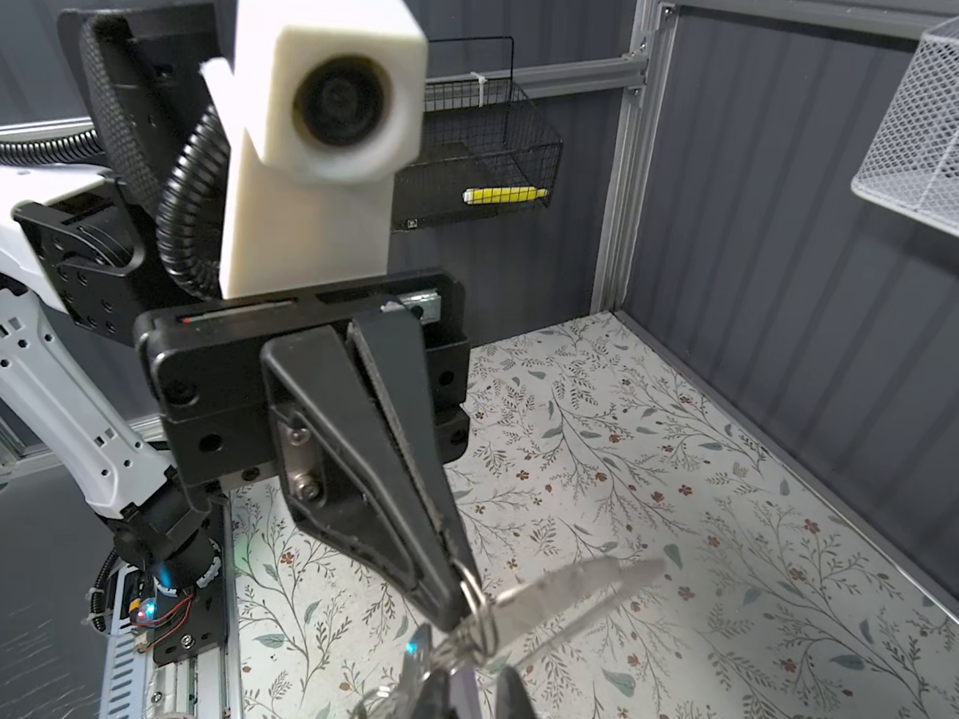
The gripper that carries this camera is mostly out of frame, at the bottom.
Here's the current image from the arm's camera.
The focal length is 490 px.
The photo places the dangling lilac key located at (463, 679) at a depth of 9.8 cm.
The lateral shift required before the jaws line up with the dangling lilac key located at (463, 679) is 0.4 cm to the left.
